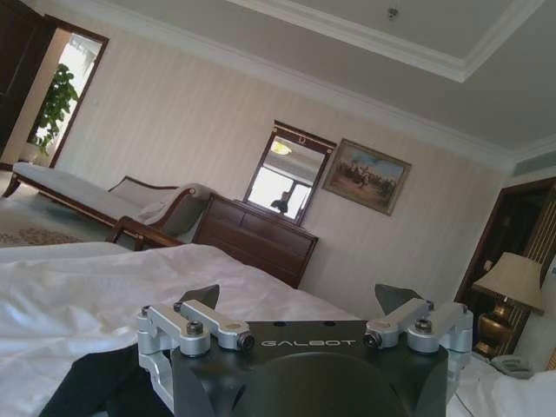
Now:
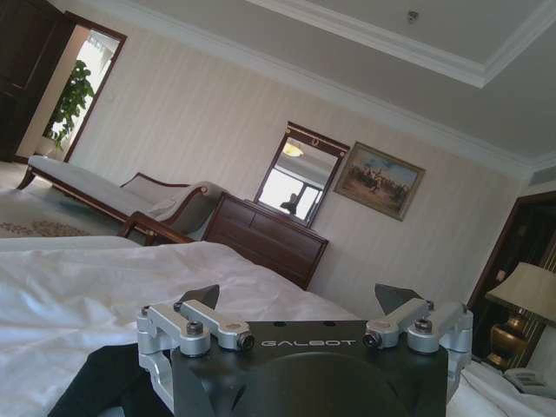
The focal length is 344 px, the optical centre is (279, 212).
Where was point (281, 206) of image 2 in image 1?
[271, 205]
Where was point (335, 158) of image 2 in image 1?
[323, 155]
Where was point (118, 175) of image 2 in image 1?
[106, 179]
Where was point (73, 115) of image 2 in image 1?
[57, 120]
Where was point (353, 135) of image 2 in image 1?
[339, 132]
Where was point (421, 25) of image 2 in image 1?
[401, 22]
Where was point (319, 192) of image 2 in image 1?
[308, 189]
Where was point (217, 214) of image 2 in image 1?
[207, 215]
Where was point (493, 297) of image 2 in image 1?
[480, 287]
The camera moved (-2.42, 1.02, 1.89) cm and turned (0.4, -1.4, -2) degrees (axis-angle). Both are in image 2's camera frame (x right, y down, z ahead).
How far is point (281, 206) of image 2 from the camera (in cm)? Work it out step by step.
Same point in image 1: (271, 205)
Lens distortion: small
With the camera's turn undone = (271, 205) rotated by (-0.4, 1.4, 2) degrees = (280, 207)
Parallax in x = 280 − 281 = -1 px, too small to triangulate
Depth by eye ≈ 374.2 cm
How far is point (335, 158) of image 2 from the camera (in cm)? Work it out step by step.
Same point in image 1: (323, 155)
Lens distortion: small
With the camera's turn undone = (323, 155) rotated by (-0.4, 1.4, 2) degrees = (333, 159)
Parallax in x = 333 − 335 = -2 px, too small to triangulate
Depth by eye ≈ 368.0 cm
